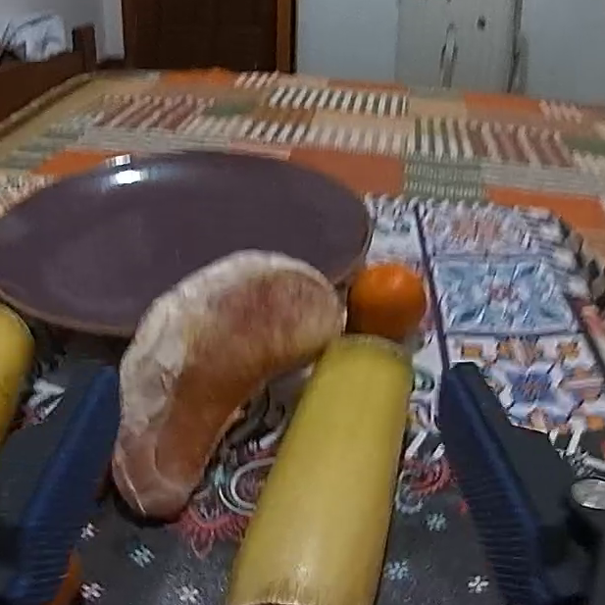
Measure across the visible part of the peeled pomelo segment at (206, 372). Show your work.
Actual size ≈ 4.5 cm
Edges: (143, 316), (245, 407)
Size in pixels = √((245 - 143)² + (407 - 316)²) = 137 px
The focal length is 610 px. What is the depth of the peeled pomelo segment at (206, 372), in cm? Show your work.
Depth = focal length × actual size / size in pixels = 610 × 4.5 / 137 = 20.0 cm
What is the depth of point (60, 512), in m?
0.08
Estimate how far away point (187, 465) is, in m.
0.17
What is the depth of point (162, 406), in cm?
17.3
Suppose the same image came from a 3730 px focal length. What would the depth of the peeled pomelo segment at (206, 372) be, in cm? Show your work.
Depth = focal length × actual size / size in pixels = 3730 × 4.5 / 137 = 122.5 cm
